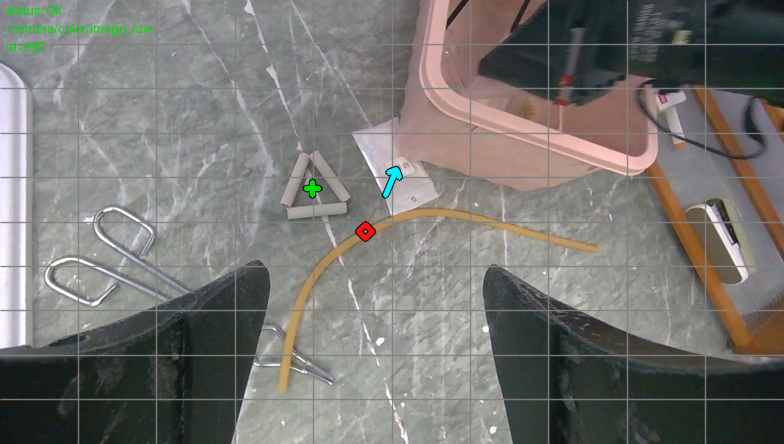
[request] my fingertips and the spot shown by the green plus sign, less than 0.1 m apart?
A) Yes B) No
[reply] B
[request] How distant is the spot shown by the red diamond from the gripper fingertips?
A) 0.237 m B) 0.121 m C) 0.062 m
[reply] A
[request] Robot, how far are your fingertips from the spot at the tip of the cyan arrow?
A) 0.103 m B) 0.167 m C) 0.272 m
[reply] C
